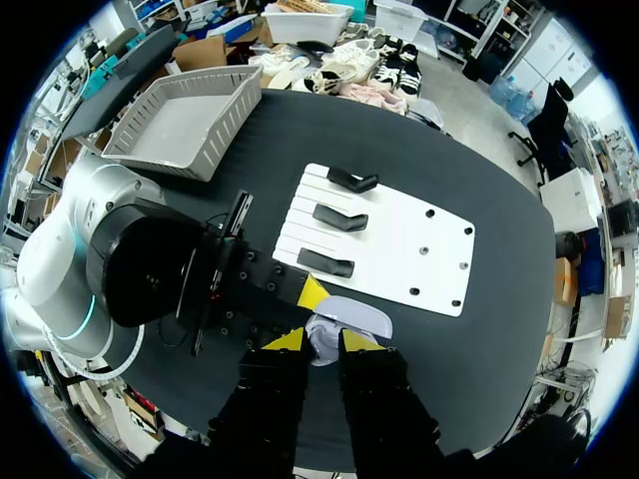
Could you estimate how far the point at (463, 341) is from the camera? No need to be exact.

27 centimetres

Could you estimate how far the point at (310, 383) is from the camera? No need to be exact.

26 centimetres

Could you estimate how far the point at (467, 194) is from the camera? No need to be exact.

31 centimetres

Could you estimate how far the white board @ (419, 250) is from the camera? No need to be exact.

28 centimetres

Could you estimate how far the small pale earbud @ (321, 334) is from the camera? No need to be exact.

11 centimetres

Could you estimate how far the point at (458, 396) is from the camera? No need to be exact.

26 centimetres

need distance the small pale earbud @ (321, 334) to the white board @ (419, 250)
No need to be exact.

23 centimetres

